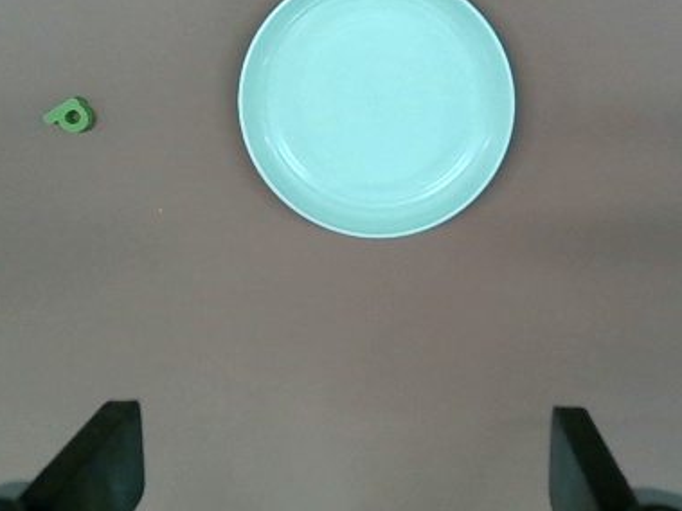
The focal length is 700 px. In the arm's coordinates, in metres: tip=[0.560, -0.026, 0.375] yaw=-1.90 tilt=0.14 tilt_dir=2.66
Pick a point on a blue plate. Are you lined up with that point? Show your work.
Blue plate: at (376, 92)
Where the gripper would land: (389, 122)
Offset right in the image ≈ -0.009 m
Offset up in the image ≈ 0.022 m
Image right, in the arm's axes = (cos(yaw), sin(yaw)) = (cos(-1.90), sin(-1.90)) = (-0.323, -0.946)
Image up, in the arm's axes = (-sin(yaw), cos(yaw)) = (0.946, -0.323)
Move = offset right × image right + offset up × image up = -0.009 × (-0.323, -0.946) + 0.022 × (0.946, -0.323) = (0.024, 0.001) m
Target = tip + move = (0.560, -0.026) + (0.024, 0.001) = (0.584, -0.025) m
Distance to move = √(0.024² + 0.001²) = 0.024 m
Lined up (within 0.02 m)? 0.024 ≥ 0.02, so no
